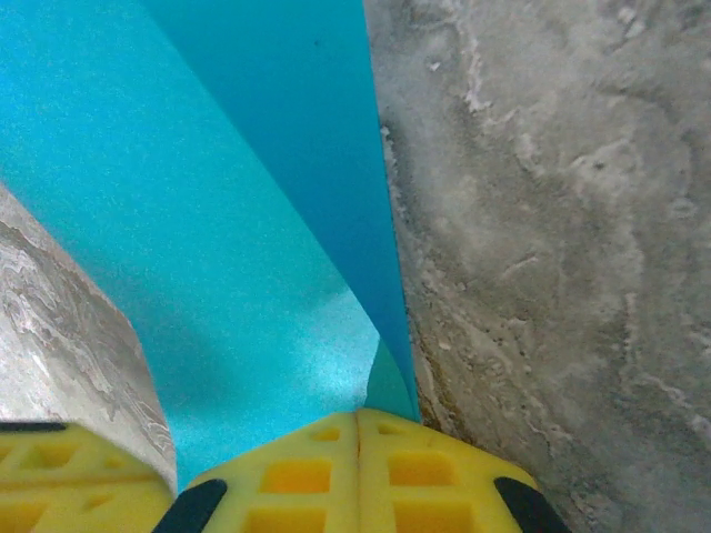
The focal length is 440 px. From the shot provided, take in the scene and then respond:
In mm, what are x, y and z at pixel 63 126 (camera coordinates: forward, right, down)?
(116, -79, -38)

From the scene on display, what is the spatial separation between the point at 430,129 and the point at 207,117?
4.9 cm

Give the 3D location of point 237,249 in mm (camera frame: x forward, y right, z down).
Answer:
(97, -27, -4)

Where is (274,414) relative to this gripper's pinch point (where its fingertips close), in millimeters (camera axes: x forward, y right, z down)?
(17, -22, 2)

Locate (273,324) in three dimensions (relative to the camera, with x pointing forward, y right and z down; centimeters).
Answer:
(9.8, -1.9, 1.3)

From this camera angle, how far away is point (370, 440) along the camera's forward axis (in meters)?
0.075

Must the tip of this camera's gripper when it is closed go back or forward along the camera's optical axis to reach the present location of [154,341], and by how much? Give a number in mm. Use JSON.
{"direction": "forward", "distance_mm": 43}

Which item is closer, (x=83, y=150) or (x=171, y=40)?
(x=171, y=40)

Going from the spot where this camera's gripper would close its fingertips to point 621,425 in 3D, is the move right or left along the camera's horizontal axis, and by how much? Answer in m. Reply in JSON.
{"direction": "right", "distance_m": 0.037}

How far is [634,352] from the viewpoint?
5.8 centimetres

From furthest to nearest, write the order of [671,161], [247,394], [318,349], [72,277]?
[72,277], [247,394], [318,349], [671,161]

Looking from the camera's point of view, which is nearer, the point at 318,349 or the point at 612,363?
the point at 612,363

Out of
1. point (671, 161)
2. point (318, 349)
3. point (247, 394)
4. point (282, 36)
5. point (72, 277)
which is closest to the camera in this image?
point (671, 161)

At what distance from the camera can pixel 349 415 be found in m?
0.086

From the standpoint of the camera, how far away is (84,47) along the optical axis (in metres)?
0.098

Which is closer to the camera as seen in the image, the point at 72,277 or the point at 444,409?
the point at 444,409

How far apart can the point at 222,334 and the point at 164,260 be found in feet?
0.085

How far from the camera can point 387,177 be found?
0.232ft

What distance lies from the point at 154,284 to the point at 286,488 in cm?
7.7

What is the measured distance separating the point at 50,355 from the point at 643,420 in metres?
0.238

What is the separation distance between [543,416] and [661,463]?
1.6cm

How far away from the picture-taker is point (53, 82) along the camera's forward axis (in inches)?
4.31

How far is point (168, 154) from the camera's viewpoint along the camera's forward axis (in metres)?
0.099

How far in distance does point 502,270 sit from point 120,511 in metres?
0.089

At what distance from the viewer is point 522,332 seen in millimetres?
66

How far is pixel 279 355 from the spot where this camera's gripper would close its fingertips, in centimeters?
2.5

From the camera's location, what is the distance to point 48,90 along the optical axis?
112 millimetres
